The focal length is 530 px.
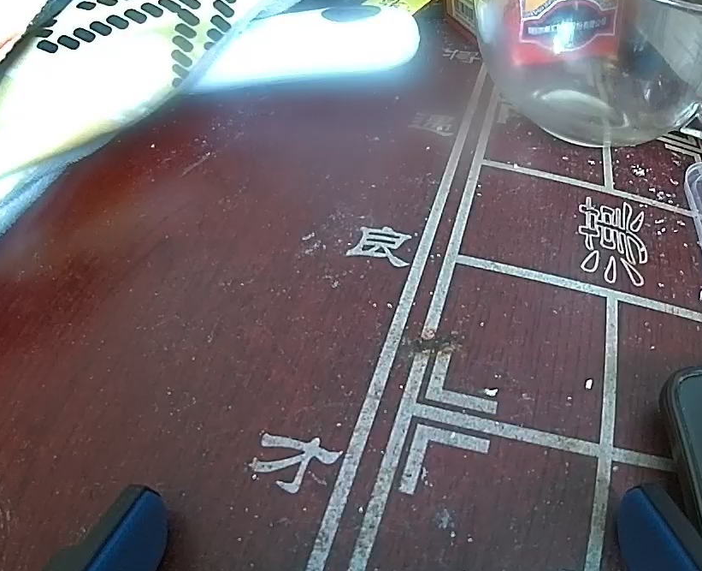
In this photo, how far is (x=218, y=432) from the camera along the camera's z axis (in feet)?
0.35

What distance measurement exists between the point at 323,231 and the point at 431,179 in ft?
0.13

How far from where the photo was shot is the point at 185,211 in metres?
0.16

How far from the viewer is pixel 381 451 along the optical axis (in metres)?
0.10

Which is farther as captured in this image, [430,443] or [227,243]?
[227,243]

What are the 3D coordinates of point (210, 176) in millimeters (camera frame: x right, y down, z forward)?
(-47, -37, 170)

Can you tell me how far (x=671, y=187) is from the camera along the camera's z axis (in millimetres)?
162

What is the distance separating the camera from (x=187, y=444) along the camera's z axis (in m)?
0.11

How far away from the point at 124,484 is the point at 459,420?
74mm

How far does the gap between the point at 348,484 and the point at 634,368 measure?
0.07m

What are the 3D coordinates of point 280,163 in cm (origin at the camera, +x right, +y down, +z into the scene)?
(-2.4, -4.1, 17.3)

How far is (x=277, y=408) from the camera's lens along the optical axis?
0.366 ft

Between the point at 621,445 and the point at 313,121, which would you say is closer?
the point at 621,445

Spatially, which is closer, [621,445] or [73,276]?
[621,445]

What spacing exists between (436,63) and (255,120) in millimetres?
87

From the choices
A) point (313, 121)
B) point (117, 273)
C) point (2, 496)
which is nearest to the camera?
point (2, 496)

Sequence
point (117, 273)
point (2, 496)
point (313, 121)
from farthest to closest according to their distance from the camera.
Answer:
point (313, 121), point (117, 273), point (2, 496)

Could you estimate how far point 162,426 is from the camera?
109 millimetres

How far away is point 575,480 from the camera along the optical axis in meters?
0.10

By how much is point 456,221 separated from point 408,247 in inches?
0.72

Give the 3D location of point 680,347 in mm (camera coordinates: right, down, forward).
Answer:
(85, 14, 117)

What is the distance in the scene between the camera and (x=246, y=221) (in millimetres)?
154

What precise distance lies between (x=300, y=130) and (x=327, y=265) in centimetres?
7.0
